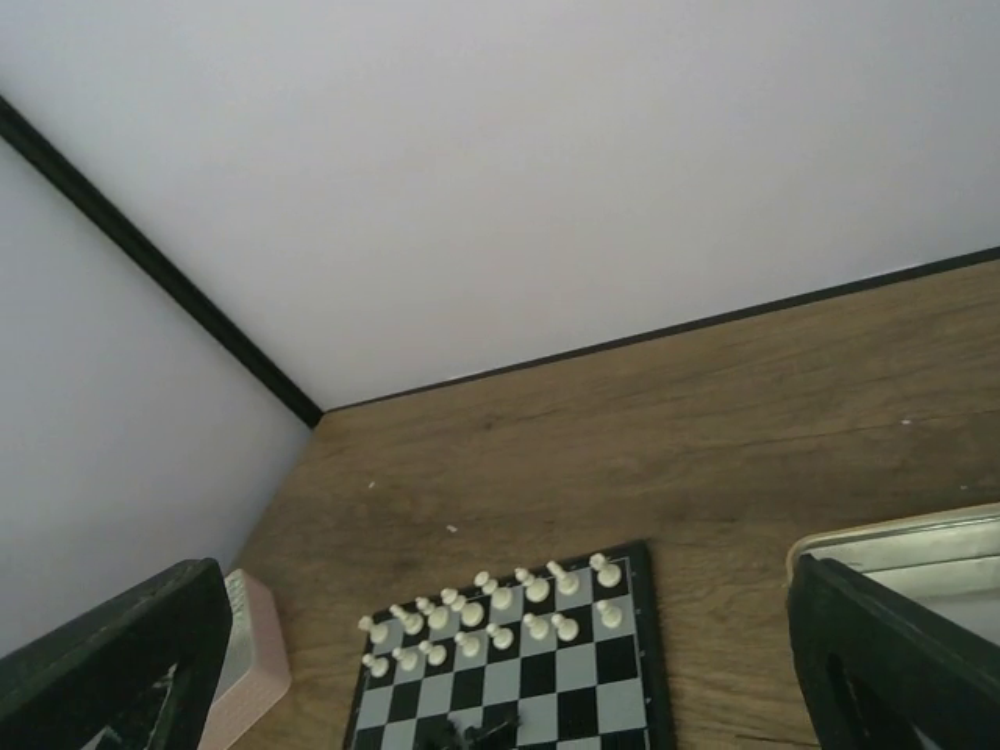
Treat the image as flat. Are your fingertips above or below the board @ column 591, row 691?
The fingertips appear above the board @ column 591, row 691 in the image.

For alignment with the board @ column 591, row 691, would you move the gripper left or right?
Should be right.

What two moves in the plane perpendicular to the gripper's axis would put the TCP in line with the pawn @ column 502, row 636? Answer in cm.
The sideways and vertical offset from the gripper's axis to the pawn @ column 502, row 636 is 0.1 cm to the left and 32.9 cm down.

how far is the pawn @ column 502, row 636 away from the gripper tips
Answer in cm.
That's about 43.5 cm.

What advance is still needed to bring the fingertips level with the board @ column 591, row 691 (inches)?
8.7 in from the fingertips.

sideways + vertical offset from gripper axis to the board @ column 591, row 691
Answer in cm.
Move 6.2 cm to the right and 31.1 cm down.

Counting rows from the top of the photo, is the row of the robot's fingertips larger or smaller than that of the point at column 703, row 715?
The row number is smaller for the robot's fingertips.

